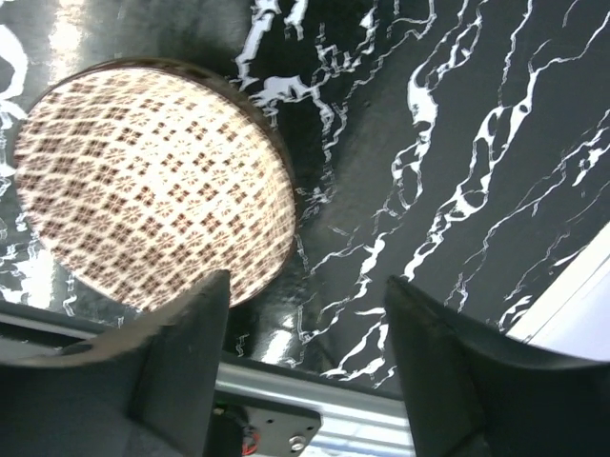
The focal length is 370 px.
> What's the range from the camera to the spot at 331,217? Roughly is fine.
Approximately 25 cm.
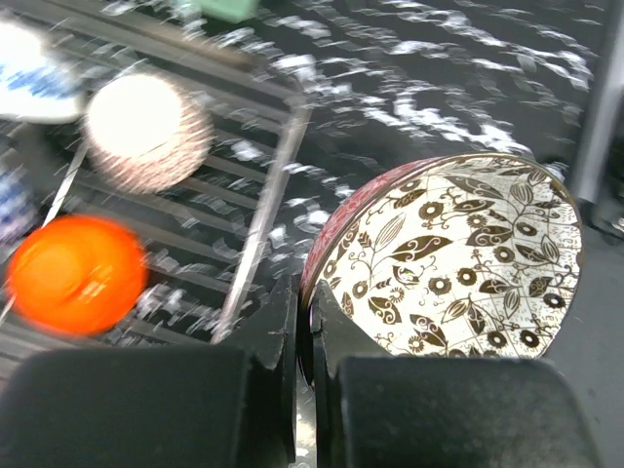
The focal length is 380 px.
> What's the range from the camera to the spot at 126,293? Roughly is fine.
Approximately 34 cm.
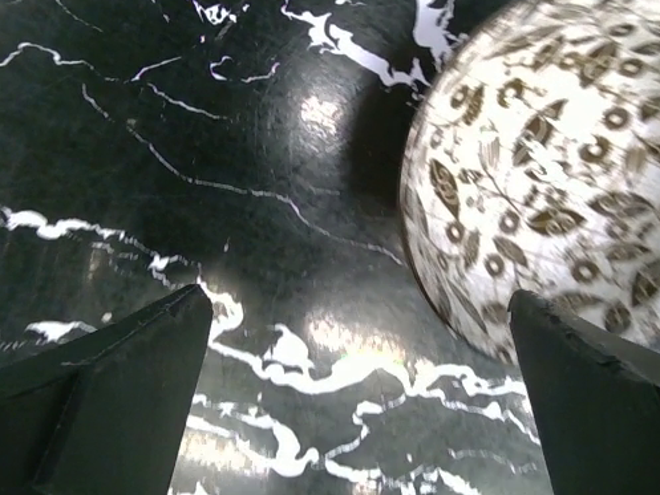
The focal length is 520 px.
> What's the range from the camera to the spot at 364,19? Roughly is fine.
Approximately 18 cm.
